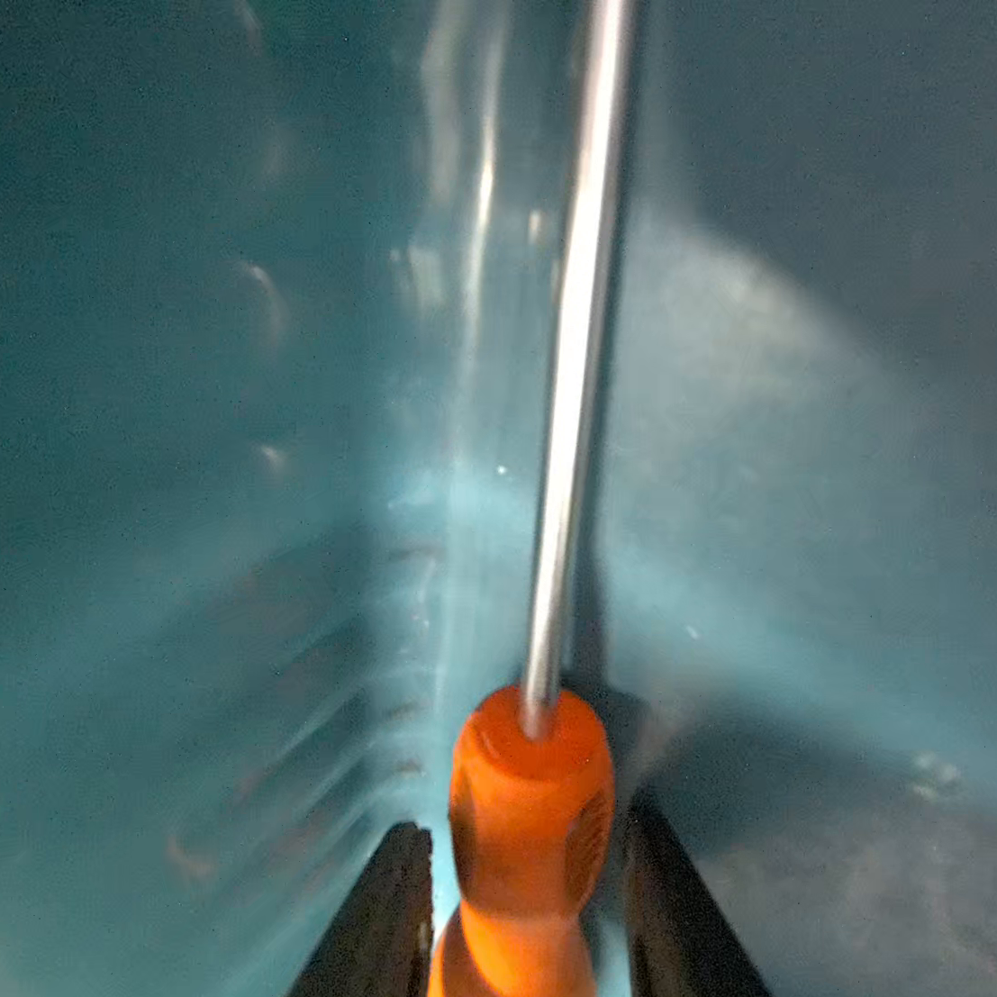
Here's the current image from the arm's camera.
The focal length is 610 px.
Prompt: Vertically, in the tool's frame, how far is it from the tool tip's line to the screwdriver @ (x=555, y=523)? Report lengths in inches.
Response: up: 2.1

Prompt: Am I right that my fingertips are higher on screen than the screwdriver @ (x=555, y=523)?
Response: no

